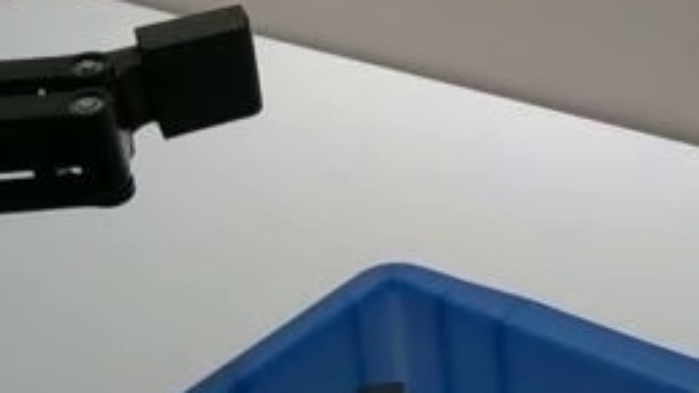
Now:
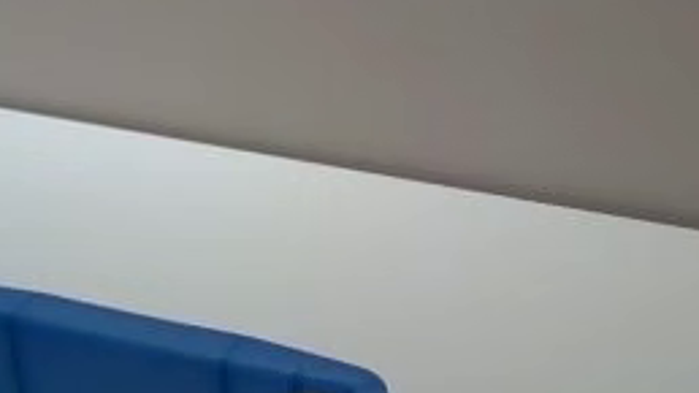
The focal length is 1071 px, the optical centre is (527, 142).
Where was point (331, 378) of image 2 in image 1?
out of view
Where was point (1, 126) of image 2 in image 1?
[452, 105]
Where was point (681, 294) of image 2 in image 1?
out of view
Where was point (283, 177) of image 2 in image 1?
out of view
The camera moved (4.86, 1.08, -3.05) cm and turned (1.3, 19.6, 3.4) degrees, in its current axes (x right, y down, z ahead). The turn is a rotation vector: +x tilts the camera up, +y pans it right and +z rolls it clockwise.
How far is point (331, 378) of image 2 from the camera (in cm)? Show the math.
Same point in image 1: out of view, so can't triangulate
Depth ≈ 30.9 cm
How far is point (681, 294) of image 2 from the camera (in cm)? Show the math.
Same point in image 1: out of view, so can't triangulate
Depth ≈ 50.0 cm
